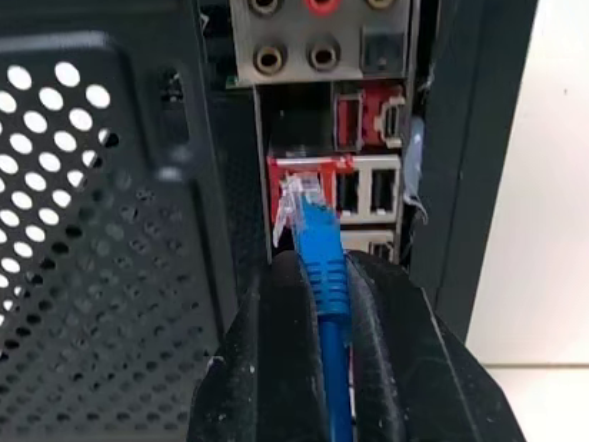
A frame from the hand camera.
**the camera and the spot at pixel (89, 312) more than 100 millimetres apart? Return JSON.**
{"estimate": true}

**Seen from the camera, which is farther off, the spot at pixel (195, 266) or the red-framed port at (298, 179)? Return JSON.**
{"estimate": "spot at pixel (195, 266)"}

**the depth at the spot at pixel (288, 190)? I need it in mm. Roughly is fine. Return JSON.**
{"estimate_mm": 129}

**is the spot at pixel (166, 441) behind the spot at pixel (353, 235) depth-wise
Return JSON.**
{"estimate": true}

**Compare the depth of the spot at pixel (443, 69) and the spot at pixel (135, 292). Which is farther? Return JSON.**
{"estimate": "spot at pixel (135, 292)"}

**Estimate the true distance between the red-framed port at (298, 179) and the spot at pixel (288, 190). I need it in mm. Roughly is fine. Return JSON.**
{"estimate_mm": 4}

